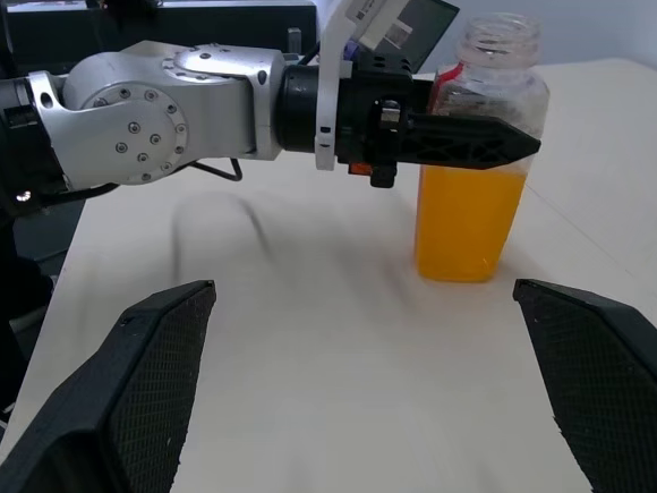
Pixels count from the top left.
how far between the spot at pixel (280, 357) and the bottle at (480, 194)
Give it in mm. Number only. 146
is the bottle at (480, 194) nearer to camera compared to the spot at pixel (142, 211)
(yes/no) yes
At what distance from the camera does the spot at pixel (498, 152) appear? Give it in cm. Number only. 23.4
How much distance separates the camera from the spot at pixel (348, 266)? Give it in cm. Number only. 31.3
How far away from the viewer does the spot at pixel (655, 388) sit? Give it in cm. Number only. 6.3
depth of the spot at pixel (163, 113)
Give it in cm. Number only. 22.3
